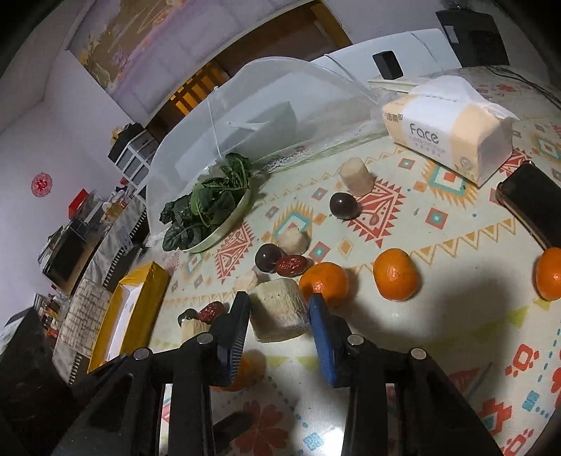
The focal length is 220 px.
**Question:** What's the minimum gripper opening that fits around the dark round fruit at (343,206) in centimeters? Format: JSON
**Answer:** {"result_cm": 2.9}

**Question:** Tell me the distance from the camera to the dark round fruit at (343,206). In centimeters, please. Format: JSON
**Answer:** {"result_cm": 19.2}

